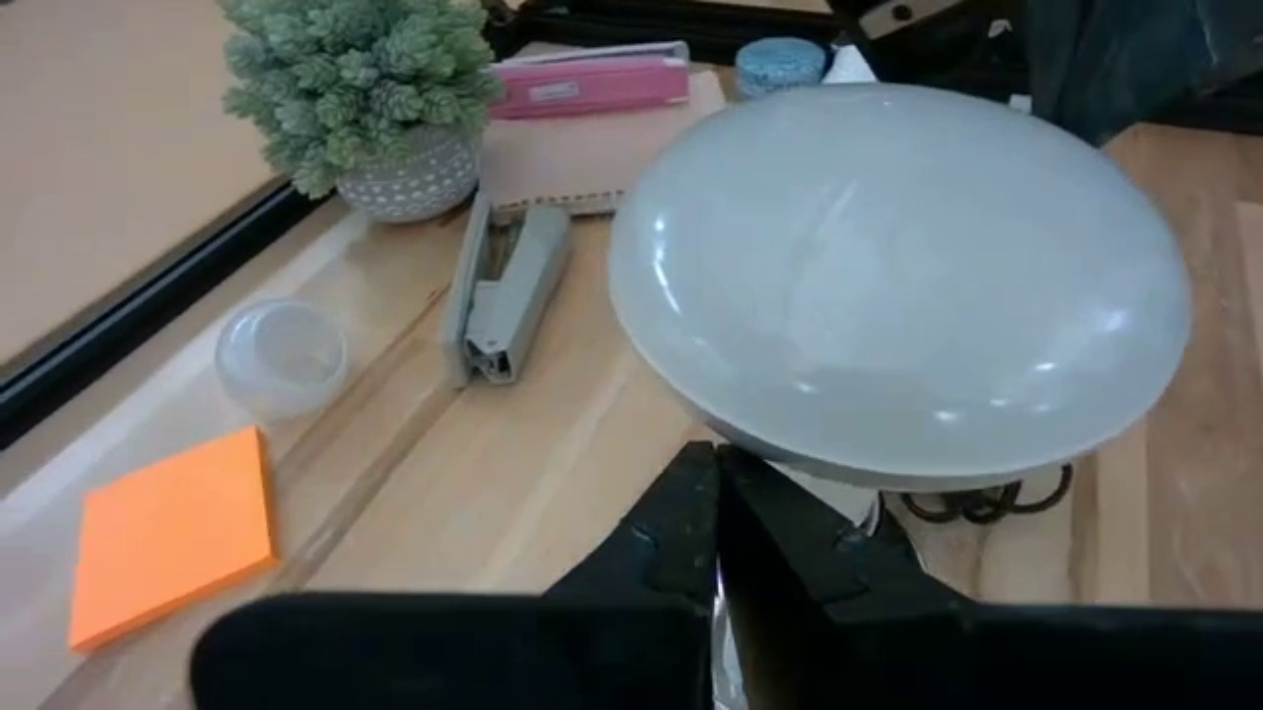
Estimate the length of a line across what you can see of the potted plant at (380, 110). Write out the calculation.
Real size: about 13.8 cm
Opposite edges: (227, 110), (486, 110)
Size in the image = 486 - 227 = 259 px
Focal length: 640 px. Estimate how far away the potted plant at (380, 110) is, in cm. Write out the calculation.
Depth = focal length * real size / size in the image = 640 * 13.8 / 259 = 34.1 cm
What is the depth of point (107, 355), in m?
0.35
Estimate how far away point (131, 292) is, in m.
0.36
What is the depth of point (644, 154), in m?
0.43
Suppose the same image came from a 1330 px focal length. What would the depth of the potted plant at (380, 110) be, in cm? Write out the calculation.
Depth = focal length * real size / size in the image = 1330 * 13.8 / 259 = 70.9 cm
